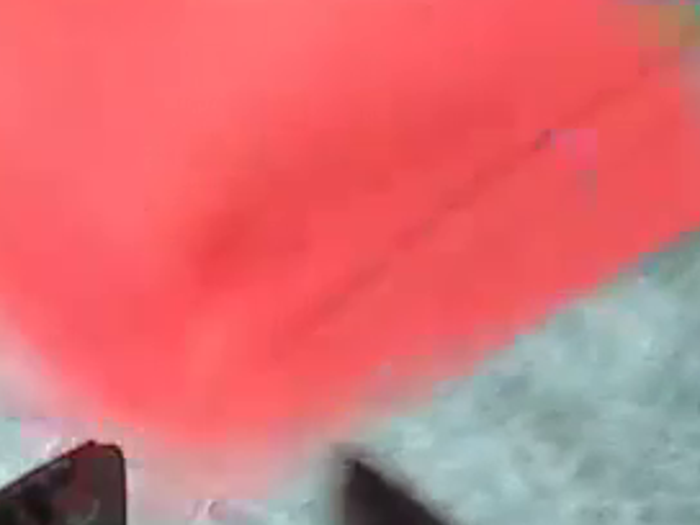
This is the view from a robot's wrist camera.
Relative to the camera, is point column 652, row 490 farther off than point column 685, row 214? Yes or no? Yes
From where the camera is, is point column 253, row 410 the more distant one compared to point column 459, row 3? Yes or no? Yes
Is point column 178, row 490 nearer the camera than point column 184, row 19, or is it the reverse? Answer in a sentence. I'd say point column 184, row 19.
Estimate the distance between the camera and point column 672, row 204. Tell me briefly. Depth: 14.0 cm.
